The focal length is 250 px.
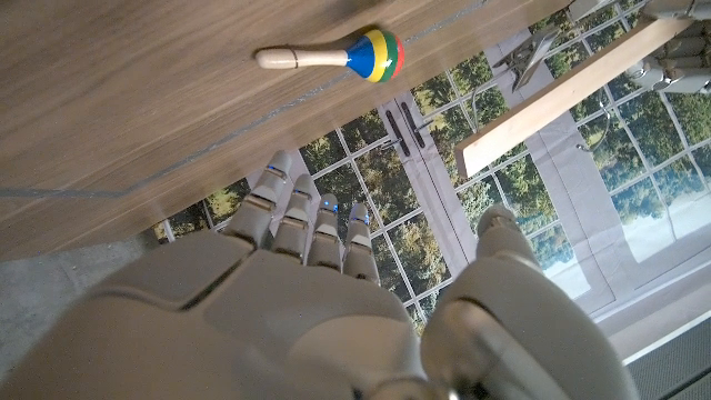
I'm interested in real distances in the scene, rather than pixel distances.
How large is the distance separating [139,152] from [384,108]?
1.707ft

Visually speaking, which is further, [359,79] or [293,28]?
[359,79]

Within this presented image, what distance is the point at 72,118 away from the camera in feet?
0.700

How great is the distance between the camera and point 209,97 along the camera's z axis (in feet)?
0.916

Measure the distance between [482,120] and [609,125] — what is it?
361 mm

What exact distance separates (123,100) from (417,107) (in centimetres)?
59.1

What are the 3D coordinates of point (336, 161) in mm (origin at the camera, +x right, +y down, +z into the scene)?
(-64, -115, 655)

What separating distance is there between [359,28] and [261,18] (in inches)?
5.08

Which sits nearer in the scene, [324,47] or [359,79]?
[324,47]

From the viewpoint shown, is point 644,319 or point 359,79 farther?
point 644,319

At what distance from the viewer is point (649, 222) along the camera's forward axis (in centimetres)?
68.9

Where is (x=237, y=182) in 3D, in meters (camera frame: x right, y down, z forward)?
(-0.317, -0.062, 0.638)

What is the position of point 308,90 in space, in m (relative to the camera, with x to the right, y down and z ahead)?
(-0.080, -0.168, 0.381)

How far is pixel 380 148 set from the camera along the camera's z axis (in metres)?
0.656

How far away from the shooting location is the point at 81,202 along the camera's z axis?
0.349 m

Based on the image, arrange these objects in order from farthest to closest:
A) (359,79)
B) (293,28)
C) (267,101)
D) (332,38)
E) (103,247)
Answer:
(103,247), (359,79), (267,101), (332,38), (293,28)

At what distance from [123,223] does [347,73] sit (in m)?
0.530

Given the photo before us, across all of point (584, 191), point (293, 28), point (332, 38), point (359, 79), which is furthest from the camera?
point (584, 191)

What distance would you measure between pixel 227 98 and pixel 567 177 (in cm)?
82.7

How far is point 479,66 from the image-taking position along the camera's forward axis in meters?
0.675

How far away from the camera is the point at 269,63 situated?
0.251 meters

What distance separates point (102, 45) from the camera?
0.171 m

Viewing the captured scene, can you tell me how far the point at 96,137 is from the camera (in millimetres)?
248
